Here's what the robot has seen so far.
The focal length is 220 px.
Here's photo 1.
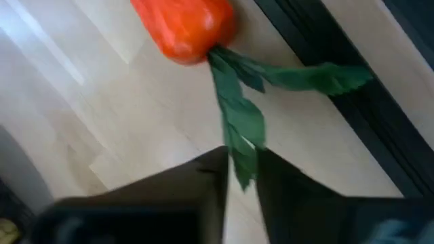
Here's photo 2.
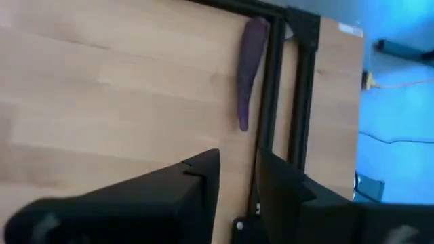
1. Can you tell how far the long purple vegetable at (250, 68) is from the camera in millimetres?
310 mm
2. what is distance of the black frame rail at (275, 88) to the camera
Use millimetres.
326 mm
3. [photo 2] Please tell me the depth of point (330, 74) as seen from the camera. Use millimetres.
361 mm
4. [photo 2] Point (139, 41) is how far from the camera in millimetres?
302 mm
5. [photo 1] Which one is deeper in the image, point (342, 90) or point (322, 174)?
Point (322, 174)
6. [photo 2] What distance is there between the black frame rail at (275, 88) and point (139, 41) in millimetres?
207 mm
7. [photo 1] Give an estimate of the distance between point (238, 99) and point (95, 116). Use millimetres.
159 mm
